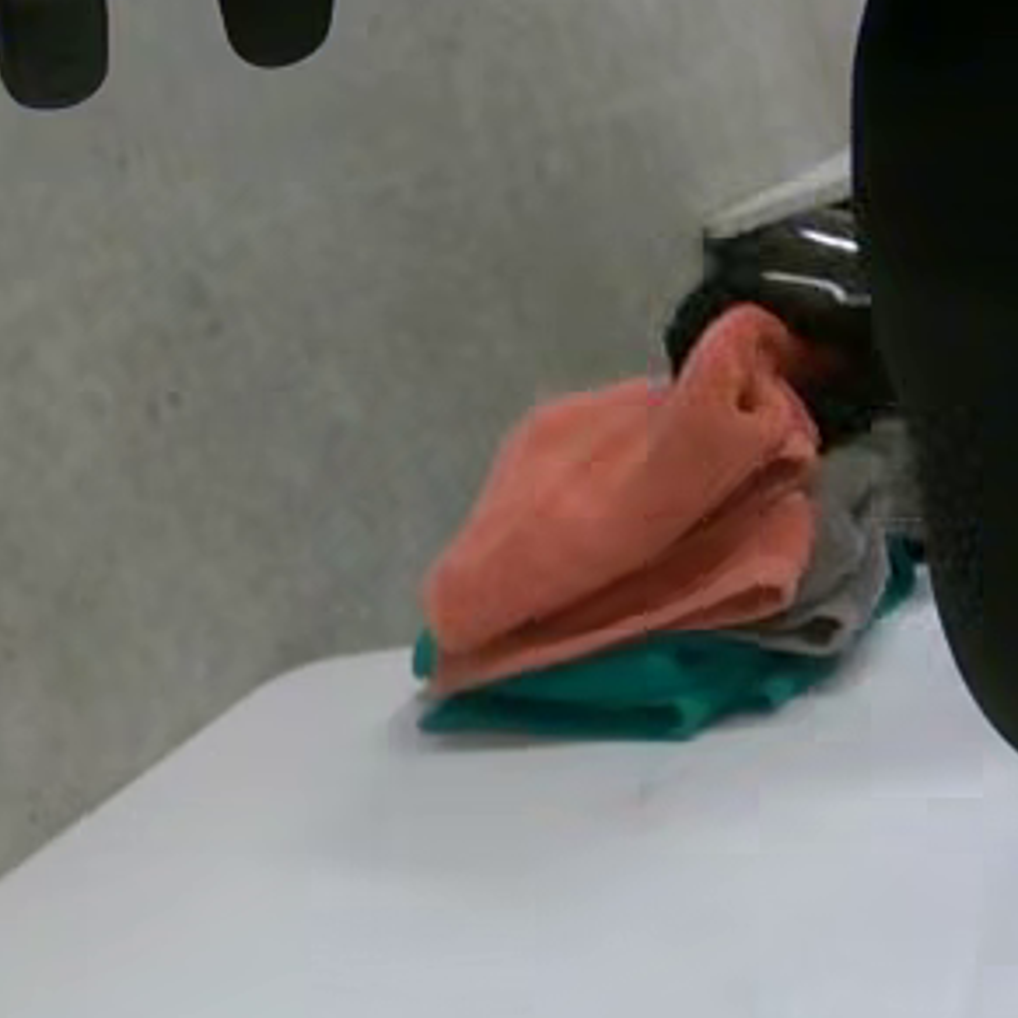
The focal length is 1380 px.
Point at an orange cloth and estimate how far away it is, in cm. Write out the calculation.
Location: (641, 505)
Endpoints: (459, 532), (816, 447)
Apparent span = sqrt((816 - 459)^2 + (532 - 447)^2) = 367 px
Actual span: about 16.8 cm
Distance = focal length * actual span / apparent span = 1380 * 16.8 / 367 = 63.2 cm
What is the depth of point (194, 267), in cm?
99.3
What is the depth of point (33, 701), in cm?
83.1
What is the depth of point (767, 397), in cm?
56.3
